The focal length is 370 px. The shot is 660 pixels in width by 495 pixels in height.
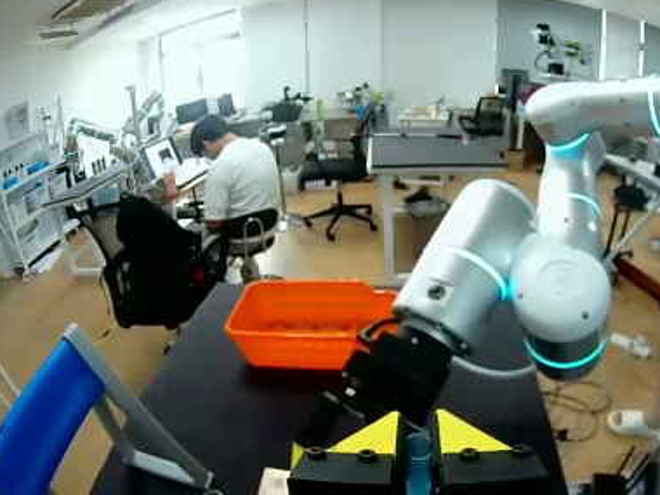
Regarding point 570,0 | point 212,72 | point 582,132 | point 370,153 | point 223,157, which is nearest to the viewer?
point 582,132

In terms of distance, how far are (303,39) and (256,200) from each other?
12.669 ft

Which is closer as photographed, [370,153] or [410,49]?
[370,153]

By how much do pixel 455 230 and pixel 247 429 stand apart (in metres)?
0.417

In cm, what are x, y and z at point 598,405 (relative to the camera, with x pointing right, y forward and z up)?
(109.2, 113.5, -66.4)

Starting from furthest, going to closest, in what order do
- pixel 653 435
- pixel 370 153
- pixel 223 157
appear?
1. pixel 370 153
2. pixel 223 157
3. pixel 653 435

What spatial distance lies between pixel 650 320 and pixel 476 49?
4.199m

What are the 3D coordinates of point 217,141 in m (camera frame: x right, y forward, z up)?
(-0.610, 1.840, 0.555)

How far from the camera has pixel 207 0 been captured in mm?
3764

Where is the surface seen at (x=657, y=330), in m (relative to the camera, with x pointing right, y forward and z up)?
(1.787, 1.410, -0.445)

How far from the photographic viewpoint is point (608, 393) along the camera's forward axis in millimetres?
1172

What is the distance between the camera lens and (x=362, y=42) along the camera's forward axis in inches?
176.63

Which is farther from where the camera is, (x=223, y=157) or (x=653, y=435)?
(x=223, y=157)

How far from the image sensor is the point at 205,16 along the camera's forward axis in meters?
4.599

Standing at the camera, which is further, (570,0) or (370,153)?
(570,0)

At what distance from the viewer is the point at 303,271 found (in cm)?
245.5

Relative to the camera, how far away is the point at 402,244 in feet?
8.055

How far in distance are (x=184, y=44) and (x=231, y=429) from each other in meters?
6.113

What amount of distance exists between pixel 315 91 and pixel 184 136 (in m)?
1.916

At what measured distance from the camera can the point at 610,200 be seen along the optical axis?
3134 millimetres

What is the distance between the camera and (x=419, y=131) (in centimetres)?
263.2

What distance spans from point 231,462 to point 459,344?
0.370 m

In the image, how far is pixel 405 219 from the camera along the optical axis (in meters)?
2.508
